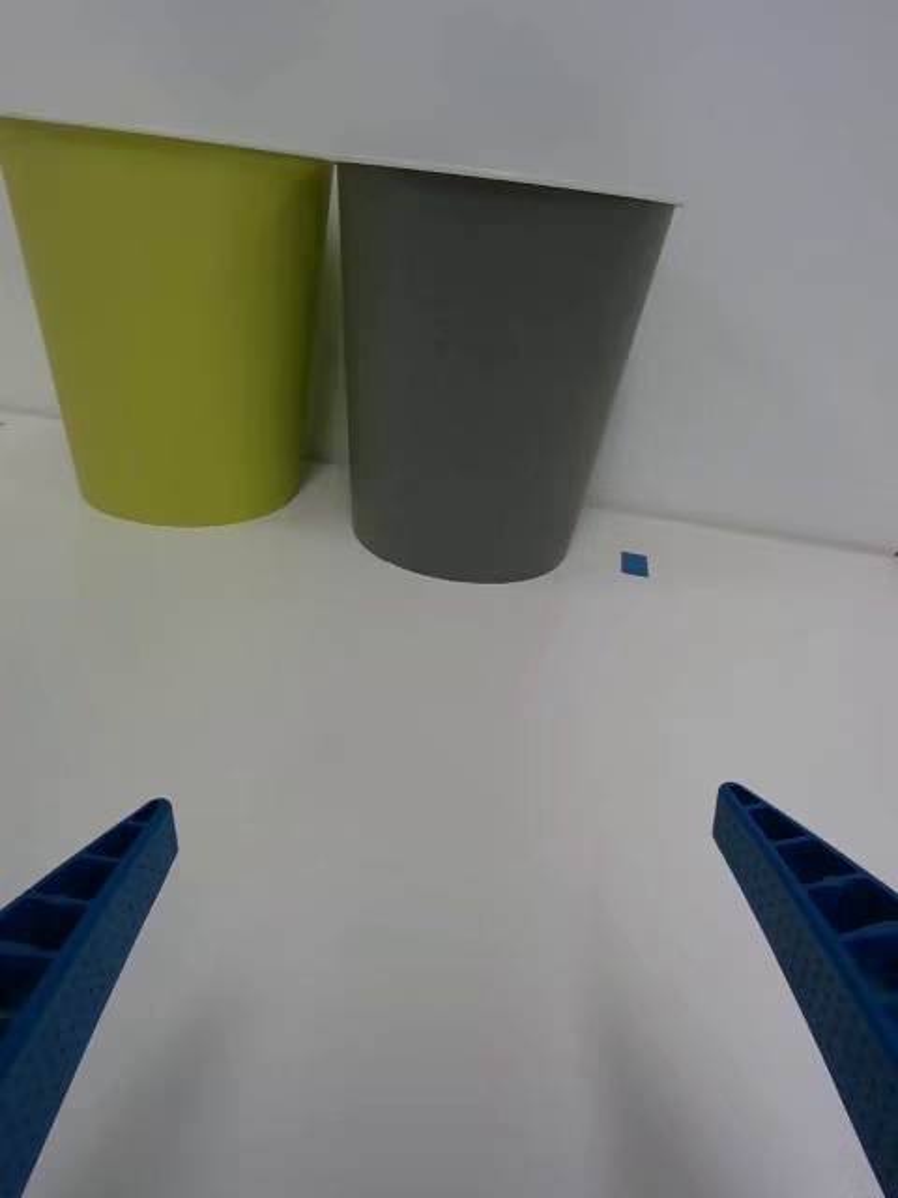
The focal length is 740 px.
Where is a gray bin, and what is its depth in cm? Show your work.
Pixel: (485, 375)
Edges: (456, 582), (506, 182)
Span in the image = √((506 - 456)² + (582 - 182)²) = 403 px
True span ≈ 22.9 cm
Depth = focal length × true span / span in the image = 740 × 22.9 / 403 = 42.0 cm
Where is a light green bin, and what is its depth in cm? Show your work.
Pixel: (186, 319)
Edges: (160, 524), (166, 139)
Span in the image = √((166 - 160)² + (524 - 139)²) = 385 px
True span ≈ 23.5 cm
Depth = focal length × true span / span in the image = 740 × 23.5 / 385 = 45.2 cm
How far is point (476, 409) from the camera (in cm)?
41.4
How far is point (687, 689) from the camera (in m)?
0.388
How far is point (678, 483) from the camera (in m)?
0.588
